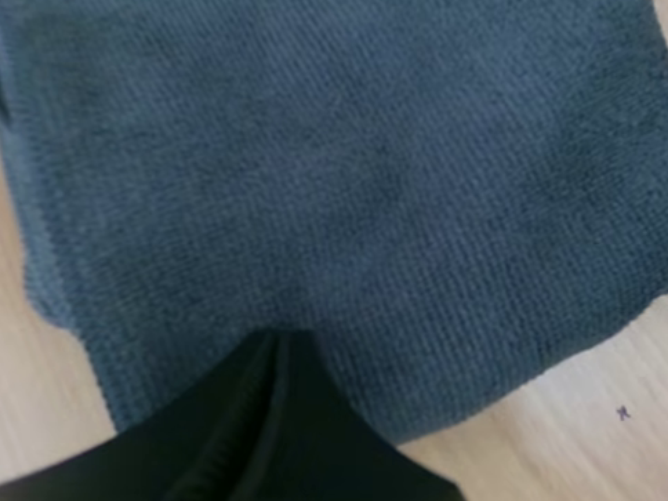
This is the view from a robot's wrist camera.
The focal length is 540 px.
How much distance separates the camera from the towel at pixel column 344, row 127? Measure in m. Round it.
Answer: 0.14 m
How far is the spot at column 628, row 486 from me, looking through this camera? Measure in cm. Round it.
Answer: 15 cm
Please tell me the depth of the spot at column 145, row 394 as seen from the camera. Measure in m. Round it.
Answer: 0.12 m
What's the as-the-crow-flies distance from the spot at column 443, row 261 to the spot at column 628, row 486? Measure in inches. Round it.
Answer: 3 in
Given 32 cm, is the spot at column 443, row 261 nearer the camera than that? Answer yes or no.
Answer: yes
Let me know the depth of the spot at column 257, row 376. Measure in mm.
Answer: 101 mm
